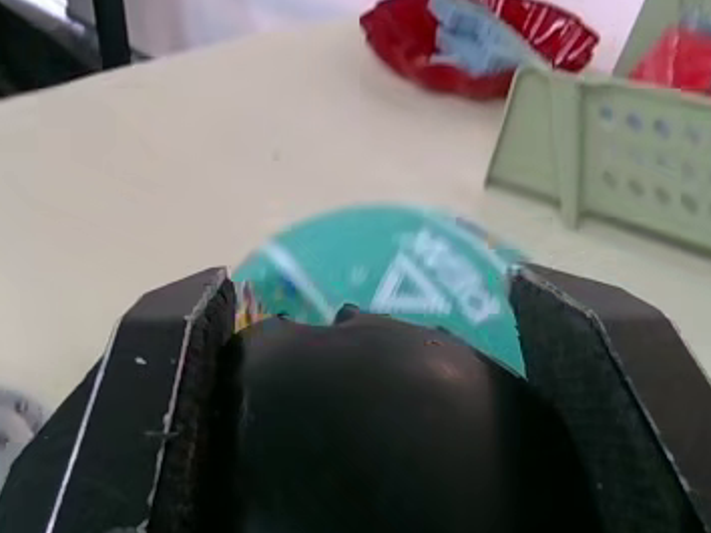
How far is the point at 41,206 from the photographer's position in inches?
23.50

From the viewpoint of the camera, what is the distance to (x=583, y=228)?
23.31 inches

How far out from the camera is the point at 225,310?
3.52 inches

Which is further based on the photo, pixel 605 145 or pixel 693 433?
pixel 605 145

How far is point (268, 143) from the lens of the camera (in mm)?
686

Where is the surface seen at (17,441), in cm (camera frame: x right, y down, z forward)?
(-13.6, 7.0, 30.6)

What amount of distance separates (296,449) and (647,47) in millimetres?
759

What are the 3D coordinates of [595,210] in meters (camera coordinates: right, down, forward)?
(0.178, -0.043, 0.589)

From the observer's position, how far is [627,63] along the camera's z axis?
75.0 centimetres

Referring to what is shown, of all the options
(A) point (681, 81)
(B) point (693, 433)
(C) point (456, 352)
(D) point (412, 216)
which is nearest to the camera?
(B) point (693, 433)

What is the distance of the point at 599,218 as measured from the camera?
59.6 cm

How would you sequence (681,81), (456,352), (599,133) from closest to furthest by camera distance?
(456,352), (599,133), (681,81)

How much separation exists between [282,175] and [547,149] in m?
0.21

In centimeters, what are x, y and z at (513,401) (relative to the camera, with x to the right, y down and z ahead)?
(1.6, 1.3, 8.0)

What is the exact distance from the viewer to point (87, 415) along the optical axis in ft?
0.21

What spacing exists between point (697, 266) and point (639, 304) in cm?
52.8

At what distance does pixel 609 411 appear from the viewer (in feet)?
0.23

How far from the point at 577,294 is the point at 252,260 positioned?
0.24 m

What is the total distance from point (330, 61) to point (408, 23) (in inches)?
4.17

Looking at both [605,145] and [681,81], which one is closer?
[605,145]

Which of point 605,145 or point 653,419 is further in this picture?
point 605,145

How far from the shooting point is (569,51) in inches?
31.97
